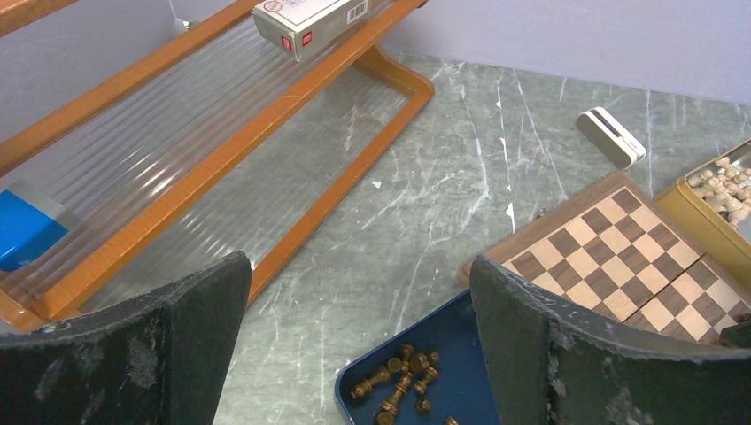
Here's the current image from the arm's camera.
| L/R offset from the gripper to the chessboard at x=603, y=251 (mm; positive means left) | -279 |
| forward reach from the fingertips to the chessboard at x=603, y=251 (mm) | 176 |
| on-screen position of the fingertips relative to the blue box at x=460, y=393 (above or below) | above |
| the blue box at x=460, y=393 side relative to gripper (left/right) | right |
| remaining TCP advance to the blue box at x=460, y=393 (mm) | 23 |
